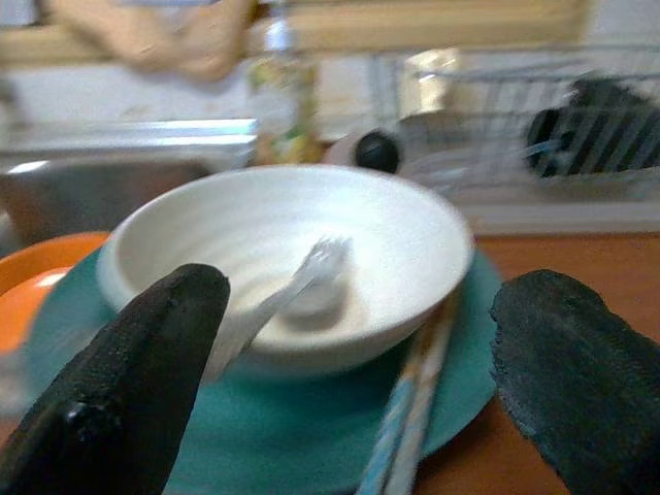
Give me the depth of pixel (252, 426).
17.6cm.
Looking at this photo, what's the depth of pixel (170, 86)?
58.7cm.
At which pixel can you see a thin utensil, and how far away, in cm?
(418, 403), 14.8cm
